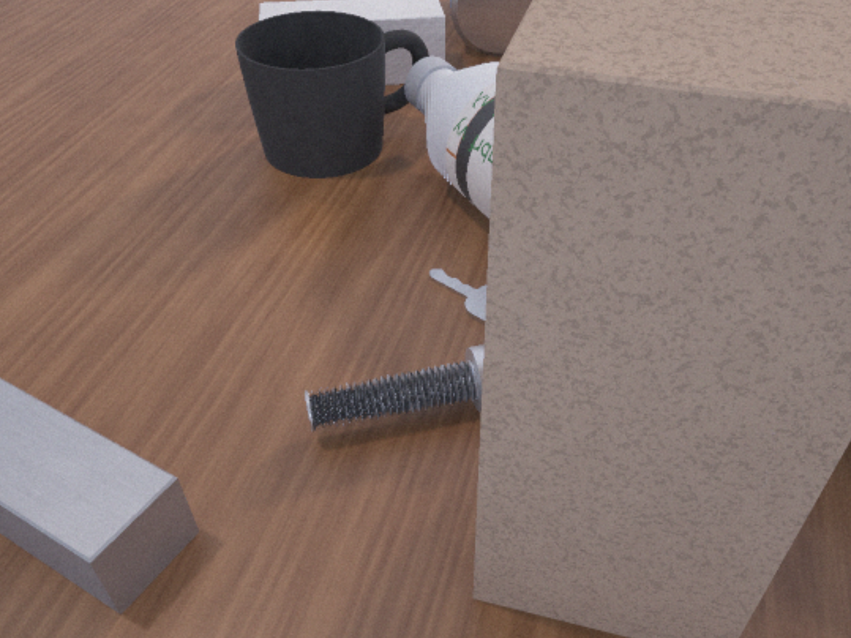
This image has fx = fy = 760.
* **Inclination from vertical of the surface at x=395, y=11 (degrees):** 88°
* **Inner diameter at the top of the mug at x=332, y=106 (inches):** 2.9 in
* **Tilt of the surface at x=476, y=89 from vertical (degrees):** 64°
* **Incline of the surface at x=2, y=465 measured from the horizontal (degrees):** 0°
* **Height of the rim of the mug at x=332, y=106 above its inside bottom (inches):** 2.3 in
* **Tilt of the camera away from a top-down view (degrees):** 48°
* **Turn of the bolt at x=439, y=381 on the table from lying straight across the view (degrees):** 13°
